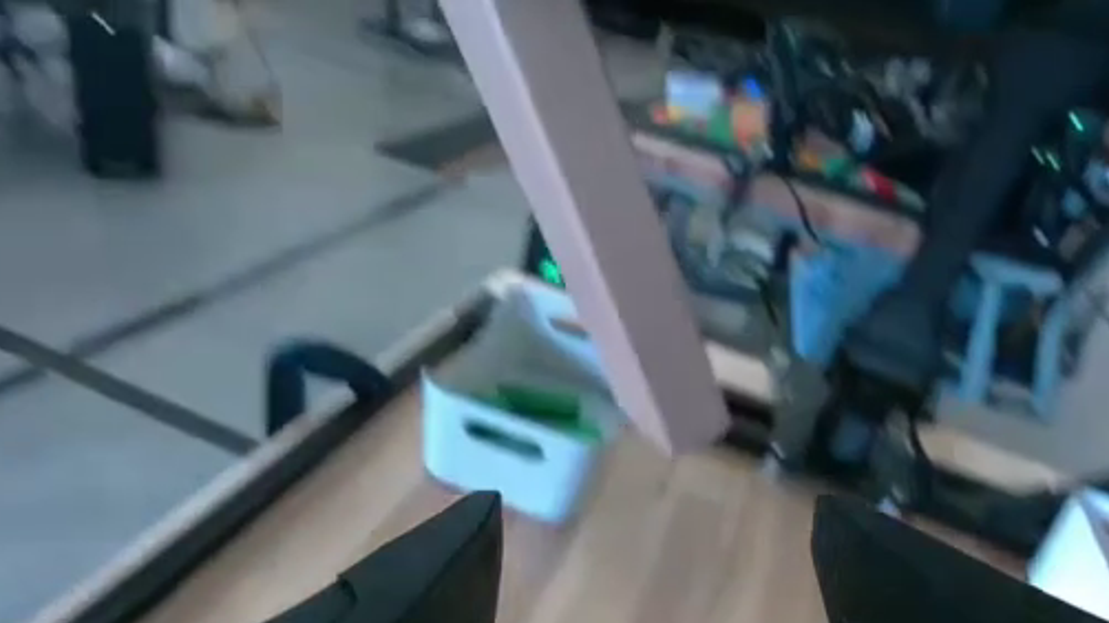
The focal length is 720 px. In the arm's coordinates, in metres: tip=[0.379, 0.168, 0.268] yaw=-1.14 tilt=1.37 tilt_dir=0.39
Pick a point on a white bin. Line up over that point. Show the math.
White bin: at (495, 451)
Going straight down, the gripper lands: below the picture
Error right in the picture ≈ -0.040 m
Error up in the picture ≈ 0.322 m
Picture right, in the arm's axes = (cos(yaw), sin(yaw)) = (cos(-1.14), sin(-1.14)) = (0.418, -0.909)
Picture up, in the arm's axes = (-sin(yaw), cos(yaw)) = (0.909, 0.418)
Move = error right × picture right + error up × picture up = -0.040 × (0.418, -0.909) + 0.322 × (0.909, 0.418) = (0.276, 0.171) m
Target = tip + move = (0.379, 0.168) + (0.276, 0.171) = (0.655, 0.339) m
Length of the move = √(0.276² + 0.171²) = 0.325 m
Lined up to begin with (within 0.02 m)? 0.325 ≥ 0.02, so no
